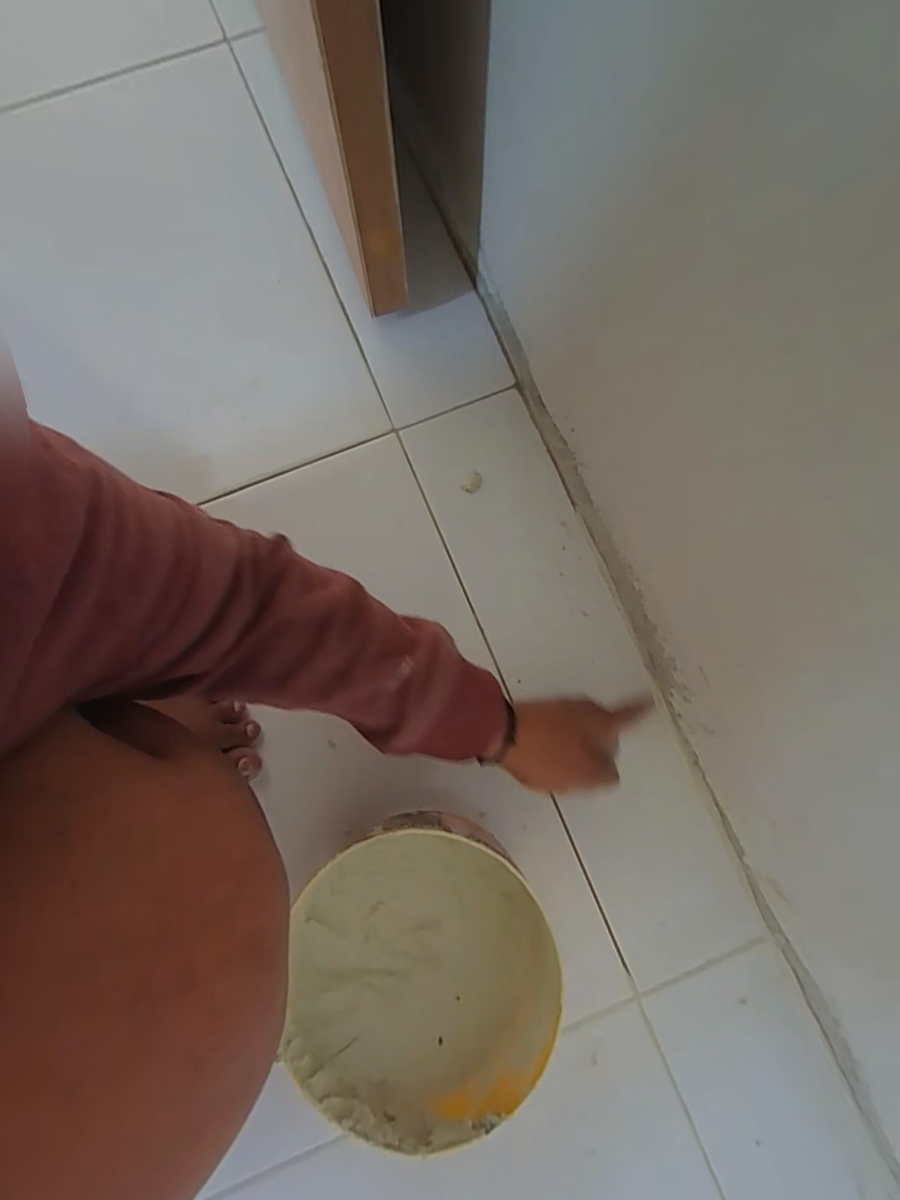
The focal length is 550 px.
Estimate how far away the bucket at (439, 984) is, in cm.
37.2
